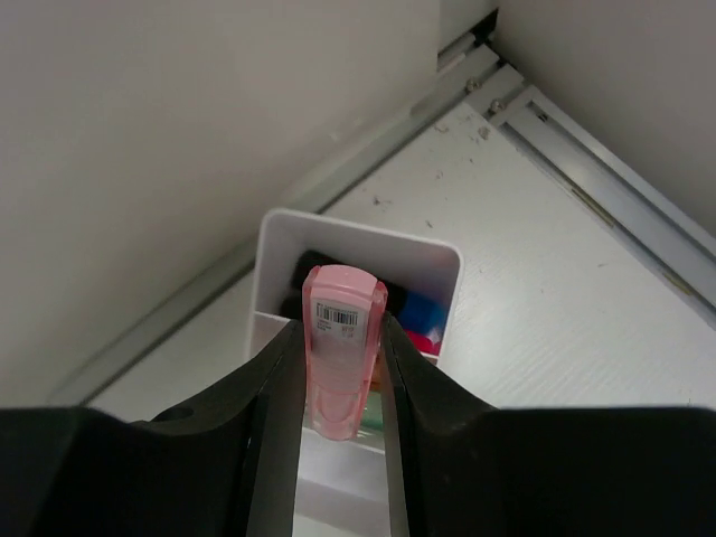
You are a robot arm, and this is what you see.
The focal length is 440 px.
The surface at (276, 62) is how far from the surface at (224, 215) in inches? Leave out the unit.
4.8
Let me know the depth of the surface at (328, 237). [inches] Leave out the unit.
8.9
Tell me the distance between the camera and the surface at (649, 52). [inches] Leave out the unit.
11.3
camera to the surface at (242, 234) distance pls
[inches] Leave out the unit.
14.1
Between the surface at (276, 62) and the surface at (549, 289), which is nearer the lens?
surface at (276, 62)
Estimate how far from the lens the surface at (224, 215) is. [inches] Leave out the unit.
12.7
